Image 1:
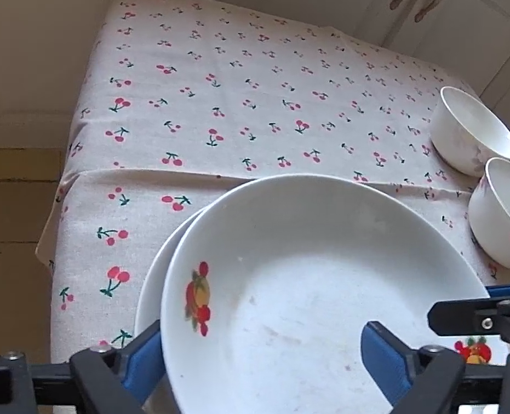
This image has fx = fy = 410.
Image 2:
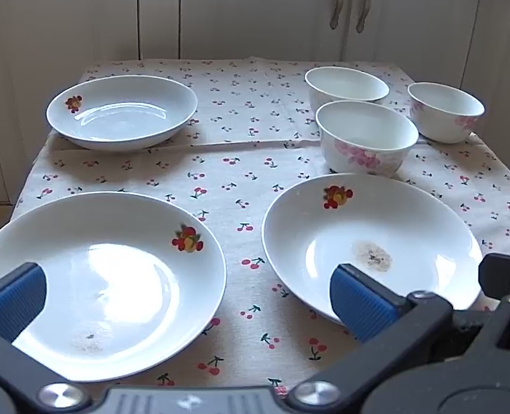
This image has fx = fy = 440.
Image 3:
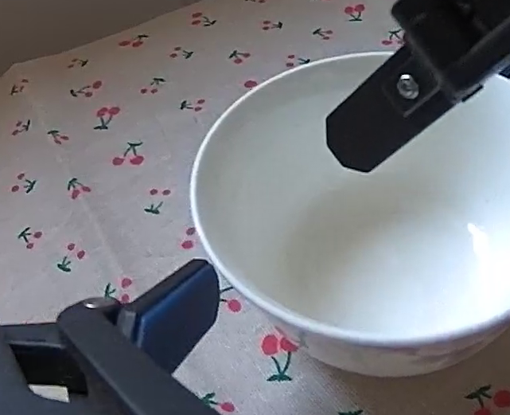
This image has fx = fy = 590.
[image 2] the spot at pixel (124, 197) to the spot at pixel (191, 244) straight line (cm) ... 7.2
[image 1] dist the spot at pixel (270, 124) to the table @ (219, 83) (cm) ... 6.2
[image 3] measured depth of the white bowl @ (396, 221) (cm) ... 19.8
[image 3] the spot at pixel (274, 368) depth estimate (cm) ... 18.2
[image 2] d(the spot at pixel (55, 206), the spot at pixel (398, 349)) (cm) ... 32.2
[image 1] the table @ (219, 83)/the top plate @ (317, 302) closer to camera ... top plate
